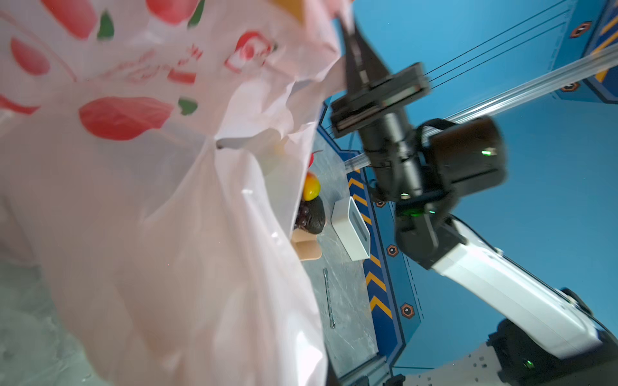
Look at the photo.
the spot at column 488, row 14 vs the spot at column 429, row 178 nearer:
the spot at column 429, row 178
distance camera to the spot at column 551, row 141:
70 centimetres
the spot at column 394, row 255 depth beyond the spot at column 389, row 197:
58 centimetres
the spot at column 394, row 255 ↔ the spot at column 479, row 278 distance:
63 centimetres
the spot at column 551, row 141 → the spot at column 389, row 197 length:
84 centimetres
